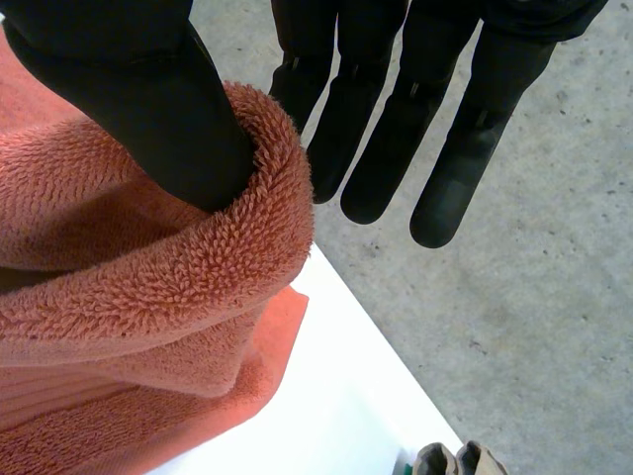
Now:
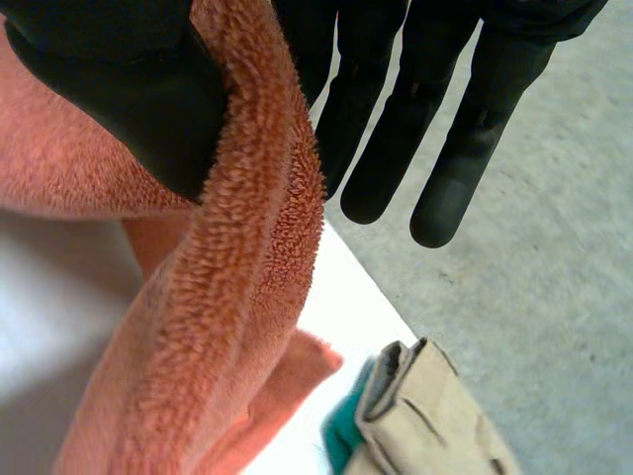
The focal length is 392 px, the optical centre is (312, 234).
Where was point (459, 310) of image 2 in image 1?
[493, 385]
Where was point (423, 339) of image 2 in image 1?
[475, 448]
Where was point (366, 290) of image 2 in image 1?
[386, 360]
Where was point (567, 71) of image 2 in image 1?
[619, 120]
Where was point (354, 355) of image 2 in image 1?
[382, 458]
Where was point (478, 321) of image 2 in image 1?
[516, 399]
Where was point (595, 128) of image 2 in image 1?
out of view
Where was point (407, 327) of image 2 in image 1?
[432, 402]
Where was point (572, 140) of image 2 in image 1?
[626, 195]
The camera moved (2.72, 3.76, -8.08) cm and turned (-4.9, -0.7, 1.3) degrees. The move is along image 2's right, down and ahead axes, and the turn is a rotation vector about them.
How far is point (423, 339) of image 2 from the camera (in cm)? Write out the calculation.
In image 1: (475, 448)
Lens distortion: small
Without the rotation = (475, 448) rotated by (4.9, 0.7, -1.3) degrees = (478, 404)
Parallax in y = 404 - 339 = 65 px
Pixels from centre = 404 - 234 = 170 px
Depth = (focal length * move down - pixels from centre * move ahead) / parallax = (392 * 3.76 - 170 * (-8.08)) / 65 = (1473.92 - (-1373.6)) / 65 = 2847.52 / 65 = 43.8 cm
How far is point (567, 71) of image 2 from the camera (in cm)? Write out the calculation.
In image 1: (619, 120)
Lens distortion: small
Without the rotation = (619, 120) rotated by (4.9, 0.7, -1.3) degrees = (633, 74)
Parallax in x = 633 - 567 = 66 px
Pixels from centre = 633 - 312 = 321 px
Depth = (focal length * move right - pixels from centre * move ahead) / parallax = (392 * 2.72 - 321 * (-8.08)) / 66 = (1066.24 - (-2593.68)) / 66 = 3659.92 / 66 = 55.5 cm
